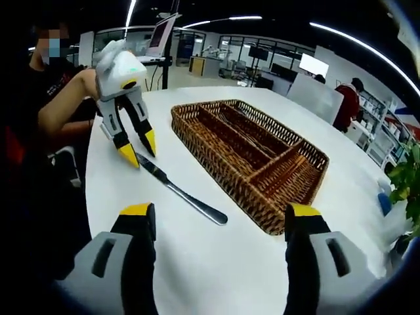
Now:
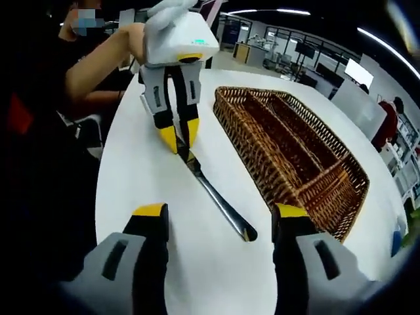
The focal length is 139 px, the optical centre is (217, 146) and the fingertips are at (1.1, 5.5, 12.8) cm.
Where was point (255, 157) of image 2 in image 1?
[210, 158]
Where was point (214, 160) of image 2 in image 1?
[178, 168]
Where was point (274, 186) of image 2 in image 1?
[230, 178]
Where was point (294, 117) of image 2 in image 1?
[244, 119]
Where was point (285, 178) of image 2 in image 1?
[236, 170]
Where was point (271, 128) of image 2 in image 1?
[223, 133]
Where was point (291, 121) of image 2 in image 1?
[242, 124]
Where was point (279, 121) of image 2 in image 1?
[229, 126]
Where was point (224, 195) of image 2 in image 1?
[191, 193]
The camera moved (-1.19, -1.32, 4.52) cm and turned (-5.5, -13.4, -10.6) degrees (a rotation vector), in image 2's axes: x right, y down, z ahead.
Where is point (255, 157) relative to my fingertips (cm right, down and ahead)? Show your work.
Match in image 1: (210, 158)
Lens distortion: too large to triangulate
Depth ≈ 18.5 cm
Right of the camera = (x - centre x) * depth / focal length = (255 - 217) * 18.5 / 139 = 5.1 cm
Down from the camera = (y - centre y) * depth / focal length = (157 - 146) * 18.5 / 139 = 1.5 cm
From the fingertips = (right, down, depth) - fingertips = (5.1, 1.5, 18.5) - (1.1, 5.5, 12.8) = (4.0, -4.0, 5.7) cm
Would the fingertips close on that exact spot? no
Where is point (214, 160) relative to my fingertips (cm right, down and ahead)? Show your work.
Match in image 1: (178, 168)
Lens distortion: small
With the camera's turn undone = (178, 168) rotated by (5.5, 13.4, 10.6) degrees = (210, 150)
Disparity in y = 150 - 160 = -10 px
Pixels from centre = 150 - 146 = 4 px
Depth = (focal length * move down - pixels from centre * move ahead) / disparity = (139 * (-1.32) - 4 * 4.52) / (-10) = (-183.48 - 18.08) / (-10) = -201.56 / (-10) = 20.2 cm
Right of the camera = (x - centre x) * depth / focal length = (214 - 217) * 20.2 / 139 = -0.4 cm
Down from the camera = (y - centre y) * depth / focal length = (160 - 146) * 20.2 / 139 = 2.0 cm
From the fingertips = (right, down, depth) - fingertips = (-0.4, 2.0, 20.2) - (1.1, 5.5, 12.8) = (-1.5, -3.5, 7.4) cm
Would the fingertips close on that exact spot? no
